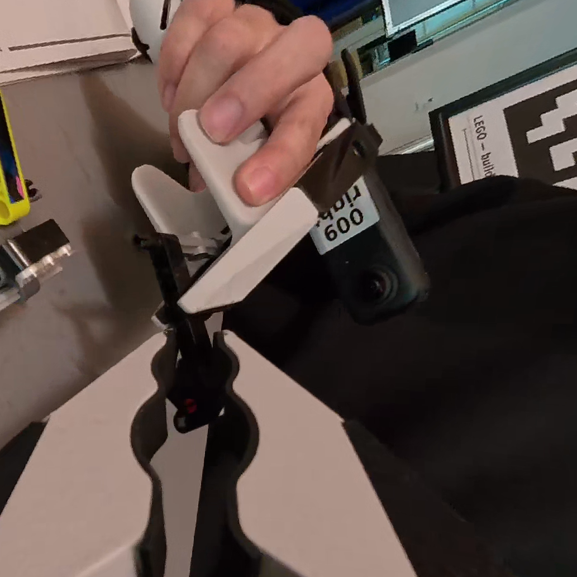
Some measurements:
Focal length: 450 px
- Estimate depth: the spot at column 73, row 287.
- 188 mm
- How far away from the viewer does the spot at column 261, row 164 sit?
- 171 mm
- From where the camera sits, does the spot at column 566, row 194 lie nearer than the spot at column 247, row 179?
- No
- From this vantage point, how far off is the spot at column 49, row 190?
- 193 mm
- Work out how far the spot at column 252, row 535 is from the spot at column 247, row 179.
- 125 mm
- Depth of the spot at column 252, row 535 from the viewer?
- 66 mm
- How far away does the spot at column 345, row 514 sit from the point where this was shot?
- 73 mm
